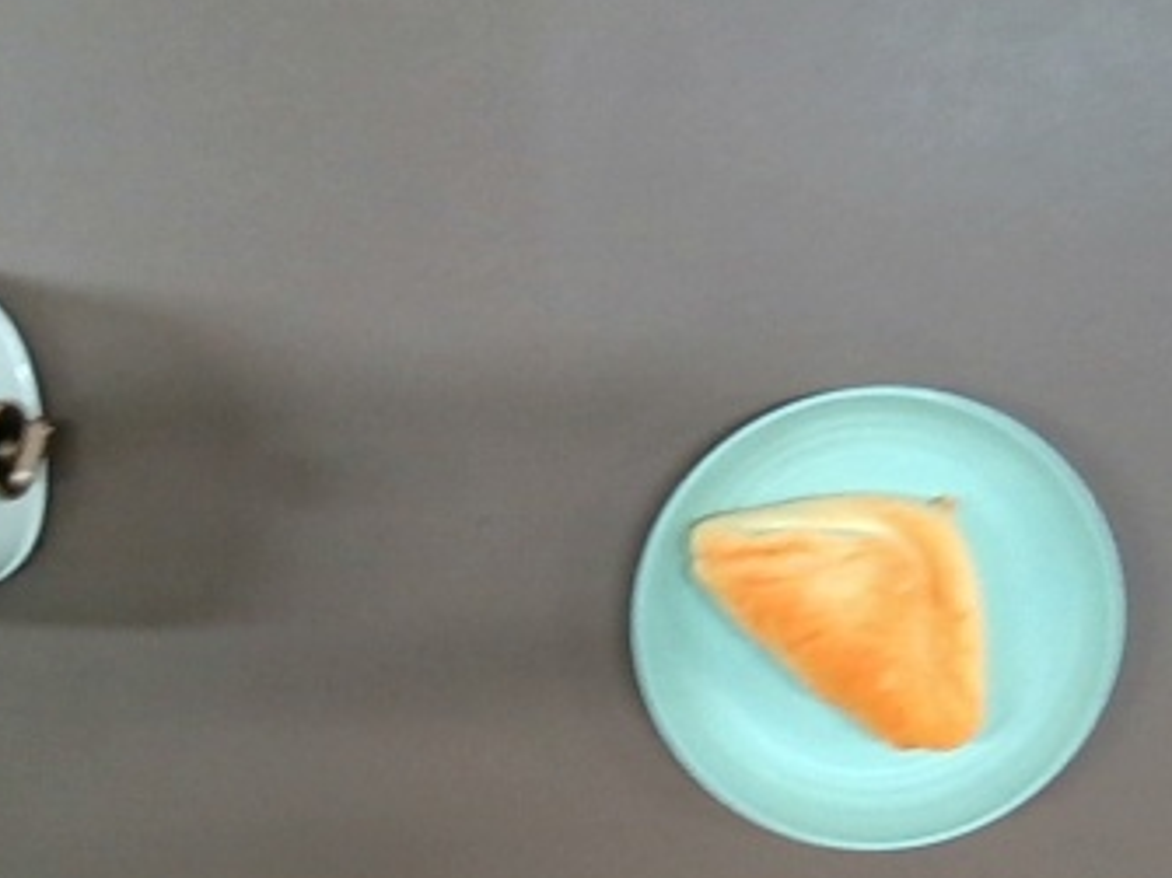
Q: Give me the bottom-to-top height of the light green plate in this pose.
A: 1.7 cm
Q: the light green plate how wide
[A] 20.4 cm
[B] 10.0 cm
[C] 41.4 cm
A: A
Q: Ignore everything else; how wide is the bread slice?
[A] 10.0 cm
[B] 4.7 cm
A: A
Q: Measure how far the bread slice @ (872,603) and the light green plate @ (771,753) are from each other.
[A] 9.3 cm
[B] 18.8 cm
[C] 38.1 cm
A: A
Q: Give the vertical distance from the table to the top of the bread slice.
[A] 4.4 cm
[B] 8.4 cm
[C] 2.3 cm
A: A
